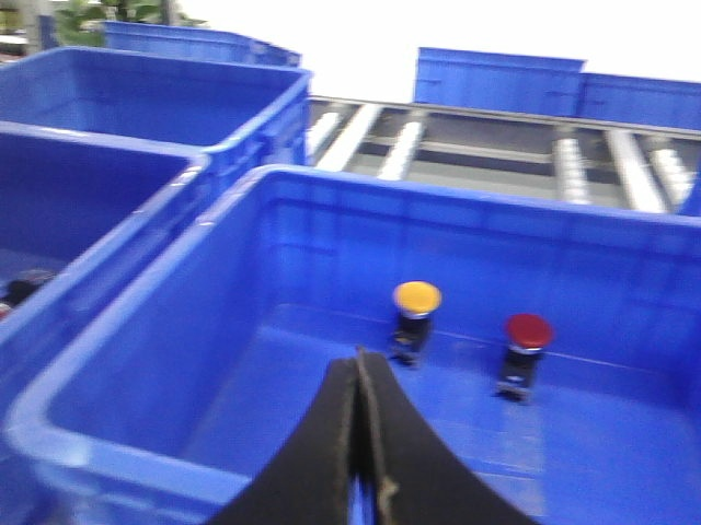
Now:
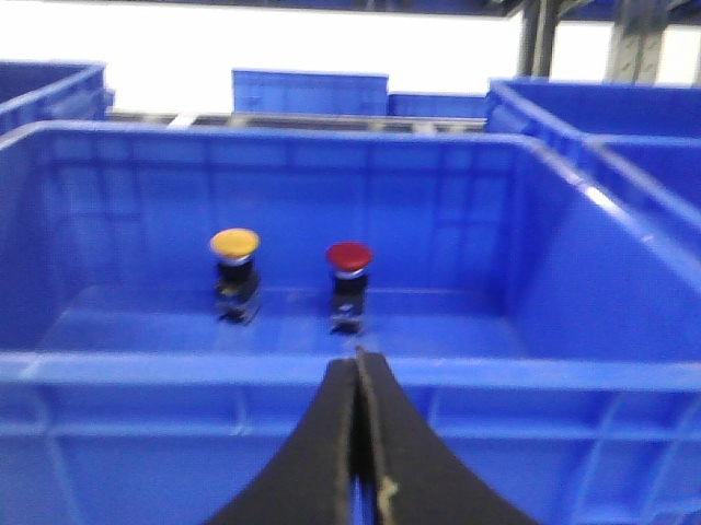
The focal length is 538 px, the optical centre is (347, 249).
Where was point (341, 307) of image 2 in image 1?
[509, 377]
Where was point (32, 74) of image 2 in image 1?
[249, 79]
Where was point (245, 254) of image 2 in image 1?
[426, 311]
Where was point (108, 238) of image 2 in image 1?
[306, 265]
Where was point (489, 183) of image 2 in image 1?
[698, 273]
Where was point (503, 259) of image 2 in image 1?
[698, 351]
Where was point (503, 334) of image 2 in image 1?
[683, 432]
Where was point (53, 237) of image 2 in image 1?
[264, 263]
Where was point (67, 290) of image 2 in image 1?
[268, 304]
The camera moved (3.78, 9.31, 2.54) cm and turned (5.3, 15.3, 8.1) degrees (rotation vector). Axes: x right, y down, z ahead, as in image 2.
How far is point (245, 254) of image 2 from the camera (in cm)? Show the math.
Same point in image 1: (426, 311)
Lens distortion: small
With the camera's turn undone = (426, 311) rotated by (-5.3, -15.3, -8.1) degrees = (294, 360)
Shift in y = 360 − 254 = 106 px
Pixels from centre = 360 − 249 = 111 px
Depth = (focal length × move down − pixels from centre × move ahead) / shift = (538 × 9.31 − 111 × 2.54) / 106 = (5008.78 − 281.94) / 106 = 4726.84 / 106 = 44.6 cm
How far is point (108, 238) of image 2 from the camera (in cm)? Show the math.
Same point in image 1: (306, 265)
Lens distortion: small
With the camera's turn undone = (306, 265) rotated by (-5.3, -15.3, -8.1) degrees = (161, 334)
Shift in y = 334 − 238 = 96 px
Pixels from centre = 334 − 249 = 85 px
Depth = (focal length × move down − pixels from centre × move ahead) / shift = (538 × 9.31 − 85 × 2.54) / 96 = (5008.78 − 215.9) / 96 = 4792.88 / 96 = 49.9 cm
